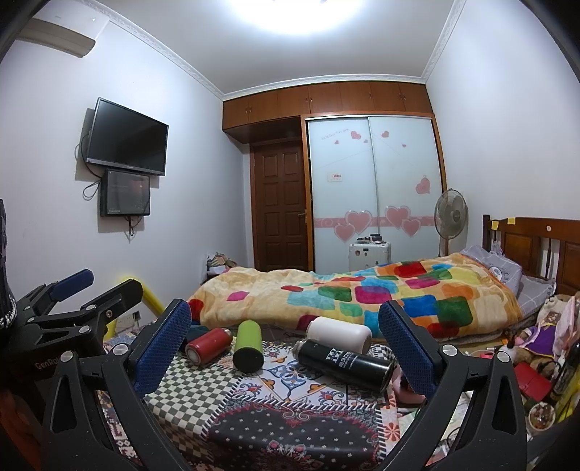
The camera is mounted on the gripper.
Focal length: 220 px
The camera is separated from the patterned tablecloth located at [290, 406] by 0.3 m.
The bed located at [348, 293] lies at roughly 0.9 m from the camera.
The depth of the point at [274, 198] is 3.1 m.
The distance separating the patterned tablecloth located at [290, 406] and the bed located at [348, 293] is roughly 0.7 m.
